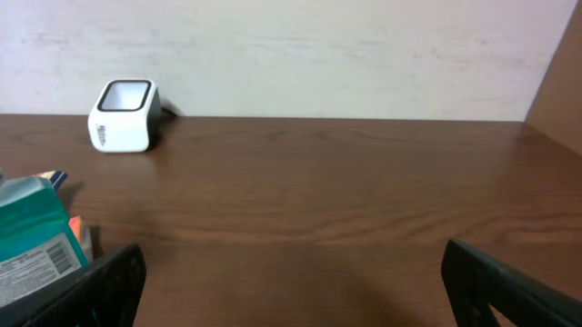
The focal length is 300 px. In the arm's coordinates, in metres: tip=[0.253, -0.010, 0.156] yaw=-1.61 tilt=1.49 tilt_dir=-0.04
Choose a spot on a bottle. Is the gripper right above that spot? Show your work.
Bottle: at (36, 245)
Going straight down, the gripper lands: below the picture
Error right in the picture ≈ -0.165 m
Error up in the picture ≈ 0.075 m
Picture right, in the arm's axes = (cos(yaw), sin(yaw)) = (cos(-1.61), sin(-1.61)) = (-0.039, -0.999)
Picture up, in the arm's axes = (-sin(yaw), cos(yaw)) = (0.999, -0.039)
Move = error right × picture right + error up × picture up = -0.165 × (-0.039, -0.999) + 0.075 × (0.999, -0.039) = (0.081, 0.162) m
New position = tip + move = (0.253, -0.010) + (0.081, 0.162) = (0.334, 0.152) m
Length of the move = √(0.081² + 0.162²) = 0.181 m
Lined up (within 0.02 m)? 0.181 ≥ 0.02, so no
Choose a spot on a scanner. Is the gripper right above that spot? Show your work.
Scanner: at (125, 115)
Going straight down, the gripper lands: below the picture
Error right in the picture ≈ -0.241 m
Error up in the picture ≈ 0.343 m
Picture right, in the arm's axes = (cos(yaw), sin(yaw)) = (cos(-1.61), sin(-1.61)) = (-0.039, -0.999)
Picture up, in the arm's axes = (-sin(yaw), cos(yaw)) = (0.999, -0.039)
Move = error right × picture right + error up × picture up = -0.241 × (-0.039, -0.999) + 0.343 × (0.999, -0.039) = (0.352, 0.227) m
New position = tip + move = (0.253, -0.010) + (0.352, 0.227) = (0.605, 0.217) m
Length of the move = √(0.352² + 0.227²) = 0.419 m
Lined up (within 0.02 m)? 0.419 ≥ 0.02, so no
